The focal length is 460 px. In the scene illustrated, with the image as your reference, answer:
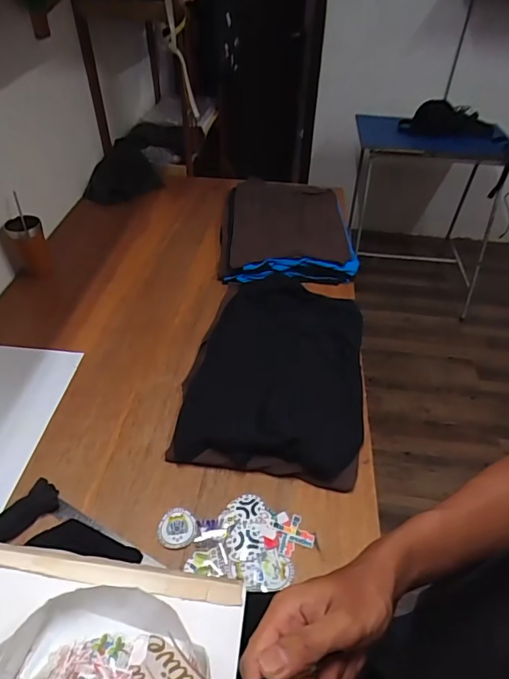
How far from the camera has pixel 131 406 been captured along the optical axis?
2.975ft

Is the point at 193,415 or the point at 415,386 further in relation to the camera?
the point at 415,386

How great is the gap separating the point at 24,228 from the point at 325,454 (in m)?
0.878

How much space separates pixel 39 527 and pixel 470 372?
1960 mm

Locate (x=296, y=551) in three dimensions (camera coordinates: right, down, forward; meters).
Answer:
(0.065, 0.331, 0.717)

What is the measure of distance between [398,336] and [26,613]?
2.067 m

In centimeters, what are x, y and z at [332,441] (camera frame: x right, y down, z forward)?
(14.3, 18.7, 84.3)

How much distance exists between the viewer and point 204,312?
115.3 centimetres

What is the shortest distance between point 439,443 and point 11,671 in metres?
1.699

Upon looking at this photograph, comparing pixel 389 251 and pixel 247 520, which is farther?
pixel 389 251

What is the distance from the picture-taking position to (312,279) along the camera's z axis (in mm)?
1226

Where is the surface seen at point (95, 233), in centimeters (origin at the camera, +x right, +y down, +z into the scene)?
(-44.1, -29.3, 127.3)

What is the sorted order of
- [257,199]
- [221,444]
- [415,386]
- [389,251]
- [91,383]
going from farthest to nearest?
[389,251]
[415,386]
[257,199]
[91,383]
[221,444]

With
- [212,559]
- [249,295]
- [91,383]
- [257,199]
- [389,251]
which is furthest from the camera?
[389,251]

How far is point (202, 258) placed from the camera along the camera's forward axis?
132.8 centimetres

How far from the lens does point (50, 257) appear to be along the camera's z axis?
3.845 feet

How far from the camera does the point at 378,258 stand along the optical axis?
99.98 inches

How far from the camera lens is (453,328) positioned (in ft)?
7.894

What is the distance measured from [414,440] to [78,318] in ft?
4.499

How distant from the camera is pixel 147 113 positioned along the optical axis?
5.964 ft

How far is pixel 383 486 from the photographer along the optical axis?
165.9 centimetres

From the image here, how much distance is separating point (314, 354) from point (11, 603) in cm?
72.6

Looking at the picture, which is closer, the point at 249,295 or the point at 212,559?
the point at 212,559
